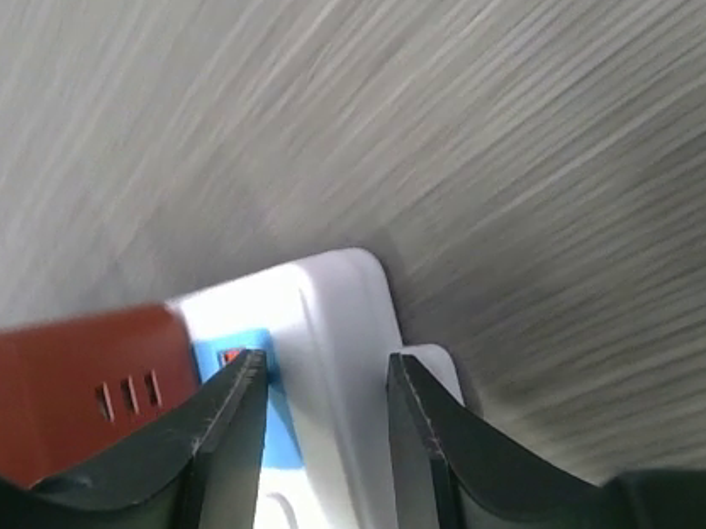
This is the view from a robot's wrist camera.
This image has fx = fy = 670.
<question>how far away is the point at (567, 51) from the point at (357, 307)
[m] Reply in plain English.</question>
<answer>About 0.068 m, straight-line.</answer>
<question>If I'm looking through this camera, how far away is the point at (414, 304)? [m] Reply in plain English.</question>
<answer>Somewhere near 0.161 m.</answer>
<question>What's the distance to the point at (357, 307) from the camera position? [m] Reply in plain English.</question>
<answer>Approximately 0.151 m.</answer>
